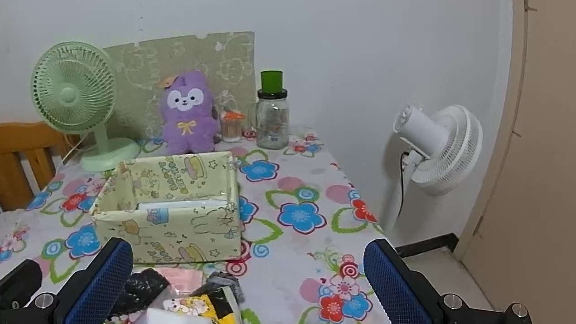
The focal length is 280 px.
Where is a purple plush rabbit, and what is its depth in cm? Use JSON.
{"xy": [190, 125], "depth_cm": 65.3}
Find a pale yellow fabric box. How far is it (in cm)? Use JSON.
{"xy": [160, 236], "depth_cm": 33.5}
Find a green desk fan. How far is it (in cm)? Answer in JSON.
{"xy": [72, 78], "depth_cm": 48.0}
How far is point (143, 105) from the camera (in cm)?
75.2
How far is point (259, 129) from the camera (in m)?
0.682
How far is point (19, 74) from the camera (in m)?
0.642
